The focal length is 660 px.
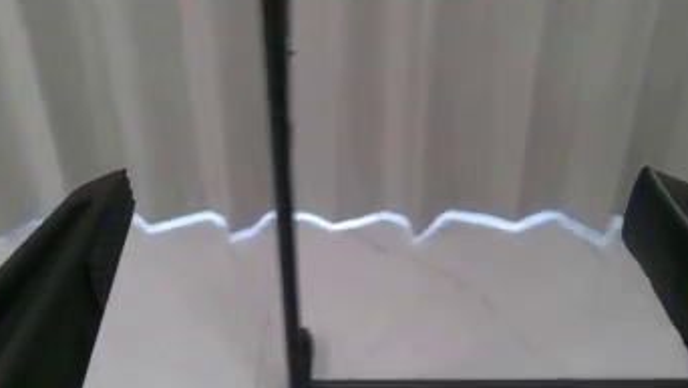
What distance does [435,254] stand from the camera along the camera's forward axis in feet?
4.698

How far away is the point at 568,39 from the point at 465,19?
214 millimetres

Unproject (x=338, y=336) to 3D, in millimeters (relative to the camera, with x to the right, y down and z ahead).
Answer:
(-9, 264, 1202)

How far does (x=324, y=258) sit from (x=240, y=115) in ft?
1.159

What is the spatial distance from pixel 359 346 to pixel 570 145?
67.1 centimetres

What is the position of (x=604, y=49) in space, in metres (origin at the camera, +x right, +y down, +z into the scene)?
(0.528, -0.293, 1.341)

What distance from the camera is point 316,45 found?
4.365 feet

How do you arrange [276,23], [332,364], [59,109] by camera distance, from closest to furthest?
[276,23]
[332,364]
[59,109]

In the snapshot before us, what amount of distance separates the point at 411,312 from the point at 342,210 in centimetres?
33.2

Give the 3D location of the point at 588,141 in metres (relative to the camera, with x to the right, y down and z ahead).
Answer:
(0.533, -0.114, 1.442)

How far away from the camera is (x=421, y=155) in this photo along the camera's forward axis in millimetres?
1421

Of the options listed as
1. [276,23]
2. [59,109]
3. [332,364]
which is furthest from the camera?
[59,109]

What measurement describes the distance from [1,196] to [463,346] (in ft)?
3.435

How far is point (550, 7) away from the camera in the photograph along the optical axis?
1299mm

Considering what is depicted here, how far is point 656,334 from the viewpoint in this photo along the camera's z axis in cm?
122.2

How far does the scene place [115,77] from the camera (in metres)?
1.353

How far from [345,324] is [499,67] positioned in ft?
2.019

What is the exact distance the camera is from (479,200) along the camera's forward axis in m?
1.526

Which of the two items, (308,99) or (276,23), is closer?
(276,23)

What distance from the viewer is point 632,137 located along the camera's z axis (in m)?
1.417

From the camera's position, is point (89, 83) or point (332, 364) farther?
point (89, 83)

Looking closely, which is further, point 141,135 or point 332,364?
point 141,135

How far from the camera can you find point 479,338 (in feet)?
3.953
